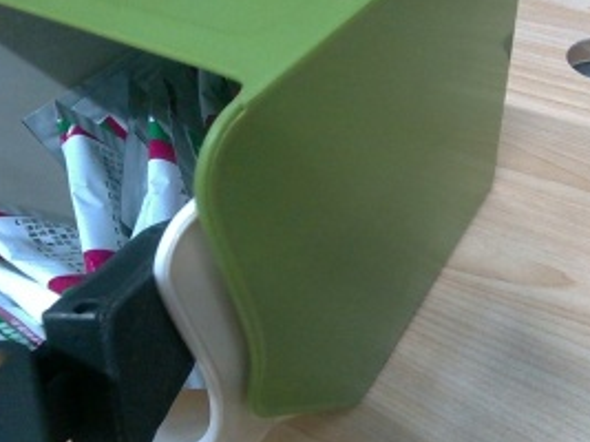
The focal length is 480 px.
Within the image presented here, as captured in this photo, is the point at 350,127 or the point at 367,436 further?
the point at 367,436

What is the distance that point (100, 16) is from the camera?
0.099m

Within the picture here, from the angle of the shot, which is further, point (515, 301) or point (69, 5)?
point (515, 301)

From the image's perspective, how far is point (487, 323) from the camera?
173 mm

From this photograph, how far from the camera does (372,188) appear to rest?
0.114 m

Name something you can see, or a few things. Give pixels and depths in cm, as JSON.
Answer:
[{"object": "sachets", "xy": [104, 195], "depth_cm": 16.6}, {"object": "cover", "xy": [359, 142], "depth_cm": 10.1}, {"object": "white handle", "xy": [197, 317], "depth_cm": 7.9}]

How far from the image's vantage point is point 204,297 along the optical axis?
7.9 centimetres

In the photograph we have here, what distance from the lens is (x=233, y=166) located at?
74 mm

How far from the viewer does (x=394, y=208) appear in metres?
0.129

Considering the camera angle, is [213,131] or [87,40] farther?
[87,40]

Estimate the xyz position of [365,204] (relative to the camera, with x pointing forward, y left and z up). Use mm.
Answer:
(113, -17, 4)

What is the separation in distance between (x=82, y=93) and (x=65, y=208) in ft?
0.138

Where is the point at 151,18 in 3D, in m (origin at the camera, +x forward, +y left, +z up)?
(0.096, 0.027, 0.039)

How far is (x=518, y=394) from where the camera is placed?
0.506 ft

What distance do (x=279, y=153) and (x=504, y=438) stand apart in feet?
0.413

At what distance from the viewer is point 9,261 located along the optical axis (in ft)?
0.538

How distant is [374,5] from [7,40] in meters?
0.127

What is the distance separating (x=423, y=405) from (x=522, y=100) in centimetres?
18.1
